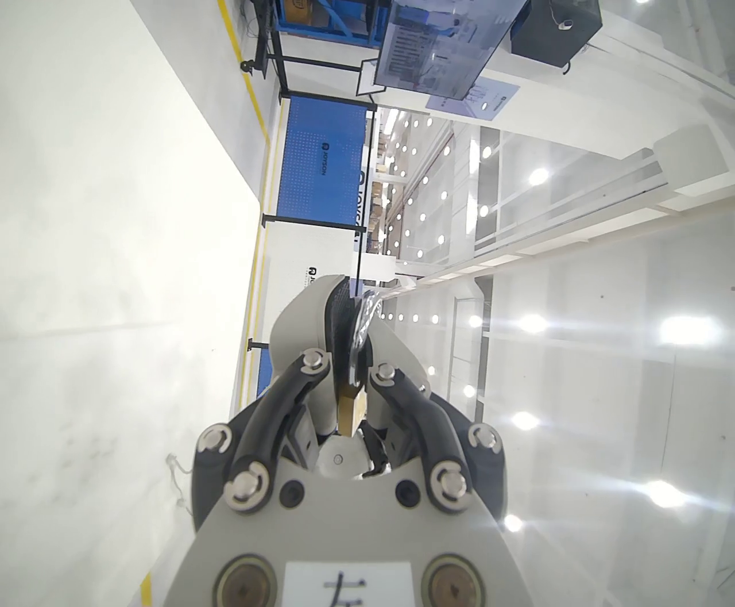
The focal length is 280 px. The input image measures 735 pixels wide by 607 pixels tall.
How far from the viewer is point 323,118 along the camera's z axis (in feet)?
10.596

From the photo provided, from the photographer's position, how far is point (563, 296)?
17.105 ft

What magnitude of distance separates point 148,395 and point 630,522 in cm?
702.2

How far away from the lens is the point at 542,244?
17.246 ft

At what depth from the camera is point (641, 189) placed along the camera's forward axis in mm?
3985

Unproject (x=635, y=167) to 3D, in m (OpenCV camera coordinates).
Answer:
(4.408, -2.150, 3.981)

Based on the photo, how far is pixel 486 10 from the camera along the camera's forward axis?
1646 millimetres

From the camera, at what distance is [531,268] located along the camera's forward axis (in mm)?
5741

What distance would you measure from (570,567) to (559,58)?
7.982 metres

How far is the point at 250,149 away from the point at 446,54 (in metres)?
1.801

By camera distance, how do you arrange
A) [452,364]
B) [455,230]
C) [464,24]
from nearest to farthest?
[464,24]
[455,230]
[452,364]

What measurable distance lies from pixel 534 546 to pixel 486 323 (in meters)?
4.709

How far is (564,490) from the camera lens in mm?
4900

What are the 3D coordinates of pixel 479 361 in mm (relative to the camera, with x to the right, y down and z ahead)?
(2929, 1397, 6536)

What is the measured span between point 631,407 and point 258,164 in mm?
6594

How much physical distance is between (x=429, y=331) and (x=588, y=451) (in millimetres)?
4182

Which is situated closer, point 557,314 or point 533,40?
point 533,40

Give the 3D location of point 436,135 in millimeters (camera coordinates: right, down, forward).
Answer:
(1808, -3840, 6165)

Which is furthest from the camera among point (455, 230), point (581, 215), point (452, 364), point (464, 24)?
point (452, 364)

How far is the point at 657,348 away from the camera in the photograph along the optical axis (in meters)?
4.073

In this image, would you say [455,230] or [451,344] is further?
[451,344]

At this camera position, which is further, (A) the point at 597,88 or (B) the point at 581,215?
(B) the point at 581,215

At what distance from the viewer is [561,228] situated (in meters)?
4.934
